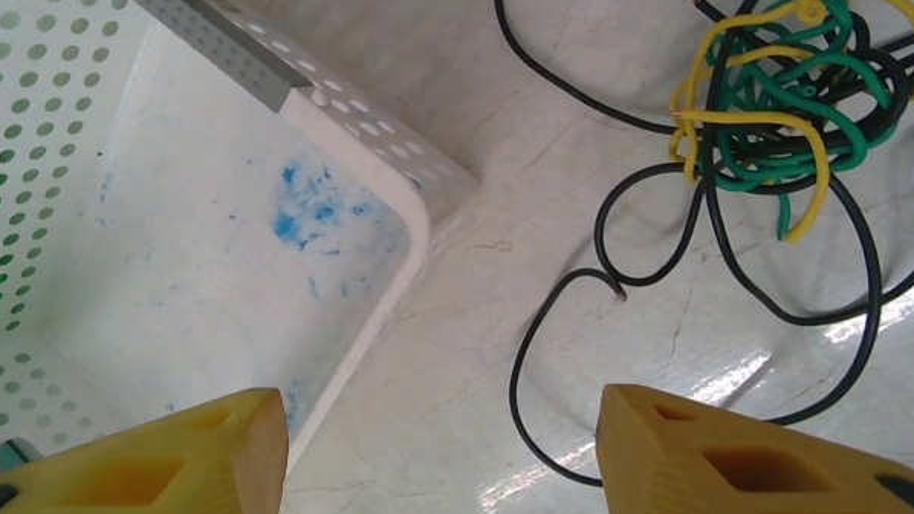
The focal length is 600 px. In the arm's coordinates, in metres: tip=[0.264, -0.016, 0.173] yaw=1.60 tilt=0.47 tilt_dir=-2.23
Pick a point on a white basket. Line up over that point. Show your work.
White basket: at (181, 233)
Spot straight below the gripper: (586, 216)
Gap right in the picture ≈ -0.216 m
Gap up in the picture ≈ -0.023 m
Picture right, in the arm's axes = (cos(yaw), sin(yaw)) = (cos(1.60), sin(1.60)) = (-0.029, 1.000)
Picture up, in the arm's axes = (-sin(yaw), cos(yaw)) = (-1.000, -0.029)
Move = gap right × picture right + gap up × picture up = -0.216 × (-0.029, 1.000) + (-0.023) × (-1.000, -0.029) = (0.029, -0.215) m
Target = tip + move = (0.264, -0.016) + (0.029, -0.215) = (0.293, -0.231) m
Length of the move = √(0.029² + (-0.215)²) = 0.217 m
Lined up already (within 0.02 m)? 0.217 ≥ 0.02, so no
